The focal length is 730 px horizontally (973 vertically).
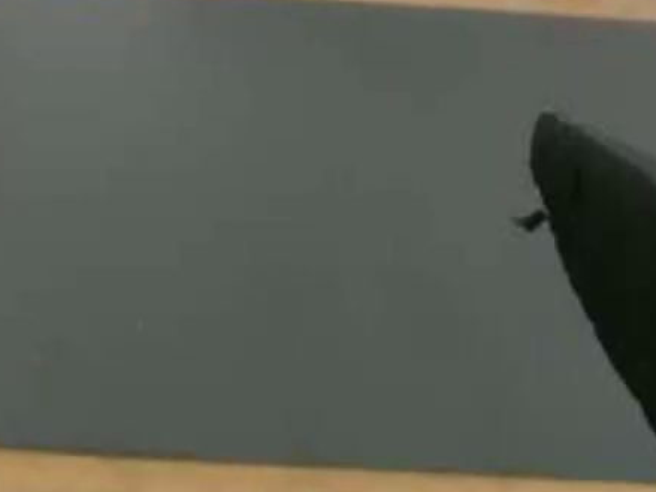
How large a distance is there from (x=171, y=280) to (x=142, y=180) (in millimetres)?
62

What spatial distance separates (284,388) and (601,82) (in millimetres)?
323

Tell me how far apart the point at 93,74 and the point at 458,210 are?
0.20m

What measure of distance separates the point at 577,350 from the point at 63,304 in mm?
166

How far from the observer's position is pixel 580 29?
0.56 meters

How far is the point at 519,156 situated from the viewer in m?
0.37

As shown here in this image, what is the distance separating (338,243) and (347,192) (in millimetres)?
36

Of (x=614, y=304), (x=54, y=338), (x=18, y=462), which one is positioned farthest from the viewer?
(x=54, y=338)

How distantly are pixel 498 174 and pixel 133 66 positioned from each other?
197 millimetres

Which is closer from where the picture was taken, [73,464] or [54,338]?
[73,464]

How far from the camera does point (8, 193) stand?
273mm

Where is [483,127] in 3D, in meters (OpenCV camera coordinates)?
(0.076, -0.046, 0.387)

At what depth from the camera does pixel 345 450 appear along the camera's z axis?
0.678 ft

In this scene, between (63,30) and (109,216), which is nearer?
(109,216)

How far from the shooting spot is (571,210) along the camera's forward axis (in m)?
0.12

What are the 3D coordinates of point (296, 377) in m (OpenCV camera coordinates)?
(-0.011, 0.029, 0.224)

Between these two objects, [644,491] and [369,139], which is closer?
[644,491]

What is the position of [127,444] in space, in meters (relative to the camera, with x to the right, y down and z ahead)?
(-0.054, 0.040, 0.193)

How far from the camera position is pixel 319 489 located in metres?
0.20

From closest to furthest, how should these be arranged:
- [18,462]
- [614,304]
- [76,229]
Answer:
[614,304] → [18,462] → [76,229]

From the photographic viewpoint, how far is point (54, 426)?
0.19m

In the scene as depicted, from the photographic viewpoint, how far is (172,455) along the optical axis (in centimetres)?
19.4

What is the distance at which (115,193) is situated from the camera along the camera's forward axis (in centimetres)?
28.7
